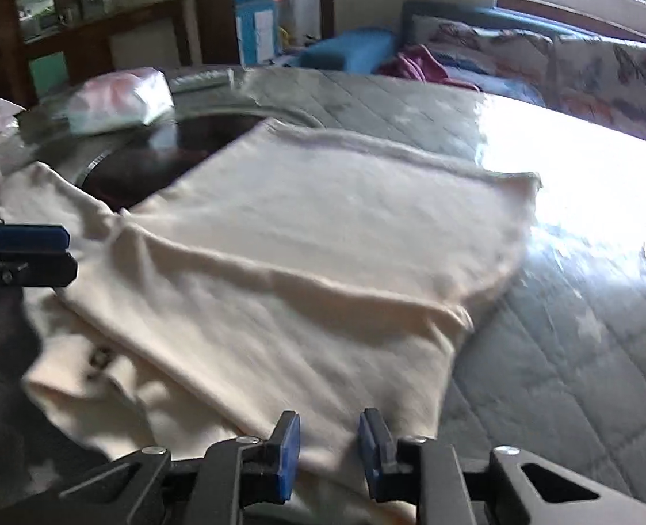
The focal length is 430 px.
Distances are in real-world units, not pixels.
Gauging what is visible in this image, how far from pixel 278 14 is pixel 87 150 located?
11.521ft

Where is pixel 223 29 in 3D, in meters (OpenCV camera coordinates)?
(-0.604, -1.453, 2.312)

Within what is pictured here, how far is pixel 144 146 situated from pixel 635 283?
1.634 ft

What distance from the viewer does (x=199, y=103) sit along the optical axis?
0.555m

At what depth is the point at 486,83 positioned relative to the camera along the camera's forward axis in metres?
1.462

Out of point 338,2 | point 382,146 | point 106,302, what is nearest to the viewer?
point 106,302

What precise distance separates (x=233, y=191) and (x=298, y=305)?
0.505 feet

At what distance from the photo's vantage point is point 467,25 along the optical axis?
1.592 meters

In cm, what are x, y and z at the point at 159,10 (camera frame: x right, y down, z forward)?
(-93.8, -149.7, 204.7)

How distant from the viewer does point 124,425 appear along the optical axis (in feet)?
0.569

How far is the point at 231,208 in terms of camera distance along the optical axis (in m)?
0.321

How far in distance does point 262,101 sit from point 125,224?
31.3 centimetres

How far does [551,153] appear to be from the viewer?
417 millimetres

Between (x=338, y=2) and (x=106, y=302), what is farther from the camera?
(x=338, y=2)

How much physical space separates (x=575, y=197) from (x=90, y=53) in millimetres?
2968

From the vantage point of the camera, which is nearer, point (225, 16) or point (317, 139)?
point (317, 139)

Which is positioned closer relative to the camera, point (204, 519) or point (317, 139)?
point (204, 519)

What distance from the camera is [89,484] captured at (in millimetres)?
65

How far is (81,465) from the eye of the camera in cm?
16.2

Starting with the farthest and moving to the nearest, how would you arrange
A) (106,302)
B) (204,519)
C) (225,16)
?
(225,16), (106,302), (204,519)

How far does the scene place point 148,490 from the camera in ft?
0.220

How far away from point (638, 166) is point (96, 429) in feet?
1.955

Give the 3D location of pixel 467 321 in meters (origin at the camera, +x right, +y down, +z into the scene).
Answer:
(0.072, 0.028, 0.203)
